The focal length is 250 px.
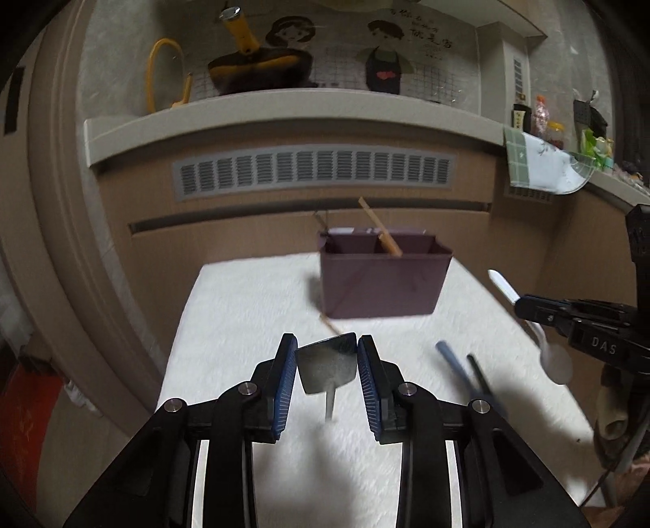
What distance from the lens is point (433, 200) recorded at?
20.54 inches

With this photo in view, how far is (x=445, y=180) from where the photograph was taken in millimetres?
491

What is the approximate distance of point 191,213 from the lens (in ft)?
1.464

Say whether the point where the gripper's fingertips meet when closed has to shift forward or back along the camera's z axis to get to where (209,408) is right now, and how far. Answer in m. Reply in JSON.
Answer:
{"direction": "back", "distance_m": 0.065}

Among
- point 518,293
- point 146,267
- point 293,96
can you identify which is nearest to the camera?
point 293,96

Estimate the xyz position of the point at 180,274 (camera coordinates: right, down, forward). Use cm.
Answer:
(-33.3, 0.0, 50.2)

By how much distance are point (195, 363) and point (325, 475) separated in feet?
0.695

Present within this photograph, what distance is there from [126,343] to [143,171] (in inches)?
15.54

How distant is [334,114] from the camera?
371mm

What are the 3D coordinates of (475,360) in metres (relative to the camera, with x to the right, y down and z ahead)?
(0.206, 0.118, 0.284)

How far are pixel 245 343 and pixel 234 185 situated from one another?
0.958ft

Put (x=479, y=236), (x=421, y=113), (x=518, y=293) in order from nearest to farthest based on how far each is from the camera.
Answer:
(x=421, y=113) < (x=479, y=236) < (x=518, y=293)

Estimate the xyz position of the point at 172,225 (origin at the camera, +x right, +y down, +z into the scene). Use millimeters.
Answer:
(-325, -104, 451)

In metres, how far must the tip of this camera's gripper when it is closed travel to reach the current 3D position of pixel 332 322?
0.232

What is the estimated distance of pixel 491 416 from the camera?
0.054 metres

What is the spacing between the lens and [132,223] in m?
0.421

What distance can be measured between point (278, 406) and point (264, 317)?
306 millimetres

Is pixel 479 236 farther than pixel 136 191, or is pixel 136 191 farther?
pixel 479 236

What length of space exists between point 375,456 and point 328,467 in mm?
47

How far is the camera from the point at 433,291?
1.134ft

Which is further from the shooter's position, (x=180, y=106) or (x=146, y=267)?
(x=146, y=267)

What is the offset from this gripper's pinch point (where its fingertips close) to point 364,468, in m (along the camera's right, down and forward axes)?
(0.036, 0.148, 0.051)

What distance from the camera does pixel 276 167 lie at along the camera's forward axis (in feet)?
1.403

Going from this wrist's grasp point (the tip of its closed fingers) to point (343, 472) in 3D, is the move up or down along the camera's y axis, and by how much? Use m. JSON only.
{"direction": "down", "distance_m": 0.150}

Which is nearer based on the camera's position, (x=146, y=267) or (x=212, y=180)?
(x=212, y=180)

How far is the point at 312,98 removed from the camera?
1.146ft

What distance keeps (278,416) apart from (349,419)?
0.652 feet
